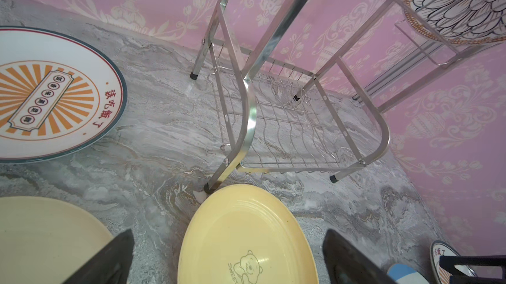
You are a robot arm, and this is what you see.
**Report fingertip-to-dish rack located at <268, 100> range. Use cm. Roughly is fine. Write numbers in words.**
forty-four centimetres

**Quick check: fingertips to the cream plate located at <246, 262>, along the approach axis, how far? Use cm. Roughly is fine. Write numbers in words.**
ten centimetres

**Distance and direction, both horizontal and vertical, from the gripper's aim to the cream plate located at <246, 262>? Use cm. Roughly is fine. Write numbers in words.**
right: three centimetres, then down: nineteen centimetres

